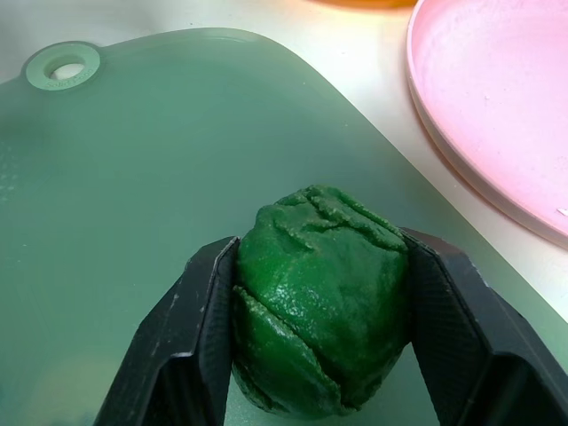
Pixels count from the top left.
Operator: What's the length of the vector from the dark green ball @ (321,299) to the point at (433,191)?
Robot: 0.108 m.
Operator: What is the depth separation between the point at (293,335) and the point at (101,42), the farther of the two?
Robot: 0.119 m.
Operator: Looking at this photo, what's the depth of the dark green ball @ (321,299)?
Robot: 0.071 m.
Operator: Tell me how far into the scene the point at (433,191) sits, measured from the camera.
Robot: 0.156 m.
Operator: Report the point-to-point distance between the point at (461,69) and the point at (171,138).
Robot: 0.158 m.
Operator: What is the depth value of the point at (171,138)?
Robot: 0.159 m.
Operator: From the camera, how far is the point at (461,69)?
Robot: 0.189 m.
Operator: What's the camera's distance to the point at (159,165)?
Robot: 0.152 m.
